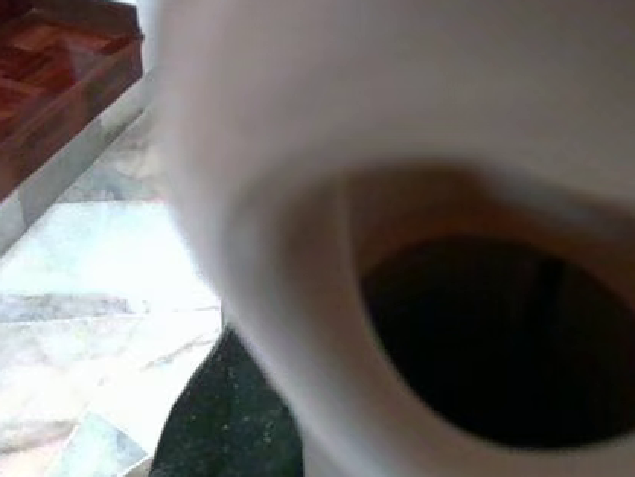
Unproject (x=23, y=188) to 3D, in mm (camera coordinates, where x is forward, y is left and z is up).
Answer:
(1096, 515, 88)

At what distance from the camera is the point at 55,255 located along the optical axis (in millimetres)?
1087

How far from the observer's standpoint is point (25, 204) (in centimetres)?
110.4

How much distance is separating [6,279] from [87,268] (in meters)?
0.126

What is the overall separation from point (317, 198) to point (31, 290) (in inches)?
42.15

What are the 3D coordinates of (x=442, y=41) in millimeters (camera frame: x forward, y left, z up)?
(60, -12, 19)

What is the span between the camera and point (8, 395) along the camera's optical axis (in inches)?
34.69

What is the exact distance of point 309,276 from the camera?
0.205 feet

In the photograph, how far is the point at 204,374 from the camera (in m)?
0.087

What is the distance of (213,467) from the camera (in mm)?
64

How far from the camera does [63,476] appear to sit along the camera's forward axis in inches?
31.79

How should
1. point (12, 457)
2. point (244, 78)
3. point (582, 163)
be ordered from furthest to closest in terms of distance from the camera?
point (12, 457)
point (244, 78)
point (582, 163)

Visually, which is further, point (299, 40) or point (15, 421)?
point (15, 421)

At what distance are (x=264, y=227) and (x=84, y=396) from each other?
0.913 m

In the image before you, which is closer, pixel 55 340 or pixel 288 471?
pixel 288 471

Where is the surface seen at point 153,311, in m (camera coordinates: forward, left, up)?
(1.012, 0.268, -0.119)

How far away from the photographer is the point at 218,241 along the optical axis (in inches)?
2.85

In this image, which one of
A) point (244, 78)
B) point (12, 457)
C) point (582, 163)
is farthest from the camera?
point (12, 457)

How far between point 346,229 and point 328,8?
0.98 inches

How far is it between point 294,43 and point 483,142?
0.086 feet

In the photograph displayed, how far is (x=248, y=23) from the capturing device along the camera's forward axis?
0.271ft

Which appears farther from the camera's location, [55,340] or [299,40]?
[55,340]

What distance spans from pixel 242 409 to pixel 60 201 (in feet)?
4.039
